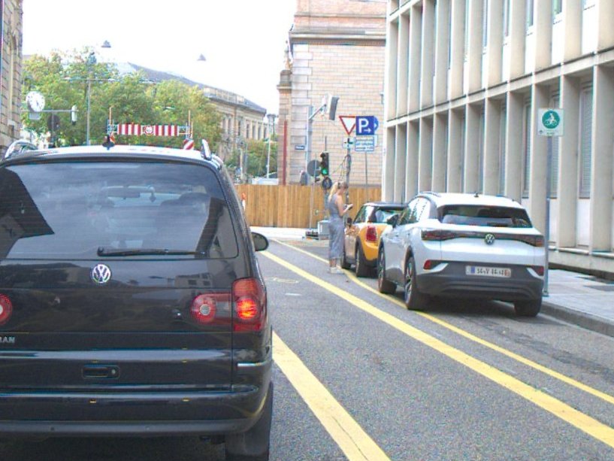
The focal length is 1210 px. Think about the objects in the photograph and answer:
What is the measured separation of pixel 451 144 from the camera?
117 ft

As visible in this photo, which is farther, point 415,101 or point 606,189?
point 415,101

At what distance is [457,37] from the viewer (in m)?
35.7

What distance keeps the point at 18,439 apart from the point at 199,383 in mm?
937

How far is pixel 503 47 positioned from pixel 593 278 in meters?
10.3

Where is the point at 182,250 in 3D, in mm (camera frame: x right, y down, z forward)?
(-601, 91, 5851)

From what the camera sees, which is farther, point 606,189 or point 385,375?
point 606,189

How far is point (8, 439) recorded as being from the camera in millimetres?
5896

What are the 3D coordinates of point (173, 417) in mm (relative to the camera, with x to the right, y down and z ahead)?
(-633, 843, 5746)

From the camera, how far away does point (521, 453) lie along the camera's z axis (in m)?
7.73

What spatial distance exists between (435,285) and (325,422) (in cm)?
878

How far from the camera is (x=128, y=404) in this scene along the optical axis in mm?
5708

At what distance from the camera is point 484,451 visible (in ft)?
25.2

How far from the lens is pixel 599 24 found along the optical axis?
79.2 ft

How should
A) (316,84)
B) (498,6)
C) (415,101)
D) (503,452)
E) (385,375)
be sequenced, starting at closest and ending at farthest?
(503,452) → (385,375) → (498,6) → (415,101) → (316,84)

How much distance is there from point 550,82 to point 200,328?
22.8 metres

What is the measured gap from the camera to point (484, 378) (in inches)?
427

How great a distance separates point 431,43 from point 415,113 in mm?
2287

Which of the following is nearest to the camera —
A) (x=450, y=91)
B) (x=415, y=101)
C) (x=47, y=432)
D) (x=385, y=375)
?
(x=47, y=432)

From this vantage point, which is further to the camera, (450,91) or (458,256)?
(450,91)

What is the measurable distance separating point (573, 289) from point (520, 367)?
899 centimetres

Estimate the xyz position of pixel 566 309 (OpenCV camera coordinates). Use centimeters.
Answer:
(360, 104, 1760)

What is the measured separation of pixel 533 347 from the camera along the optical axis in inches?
529
